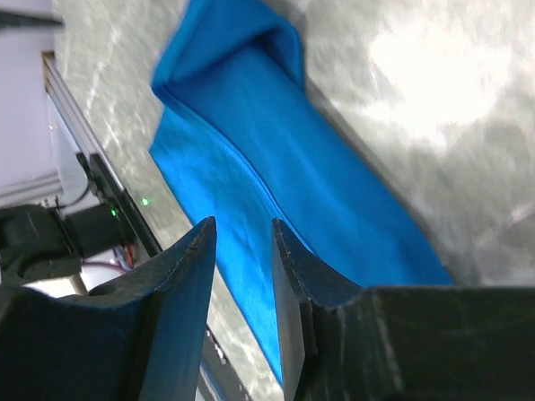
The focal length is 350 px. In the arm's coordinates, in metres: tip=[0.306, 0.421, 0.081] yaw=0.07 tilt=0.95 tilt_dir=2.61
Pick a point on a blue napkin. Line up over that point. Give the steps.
Blue napkin: at (244, 152)
Going straight down, the gripper lands at: (320, 194)
Error right in the picture ≈ -0.060 m
Error up in the picture ≈ 0.009 m
Picture right, in the arm's axes = (cos(yaw), sin(yaw)) = (cos(0.07), sin(0.07)) = (0.998, 0.070)
Picture up, in the arm's axes = (-sin(yaw), cos(yaw)) = (-0.070, 0.998)
Move = error right * picture right + error up * picture up = -0.060 * (0.998, 0.070) + 0.009 * (-0.070, 0.998) = (-0.061, 0.005) m
Target = tip + move = (0.306, 0.421) + (-0.061, 0.005) = (0.245, 0.426) m
Distance to move = sqrt((-0.061)^2 + 0.005^2) = 0.061 m
Lined up before the move (within 0.02 m)? 0.061 >= 0.02, so no
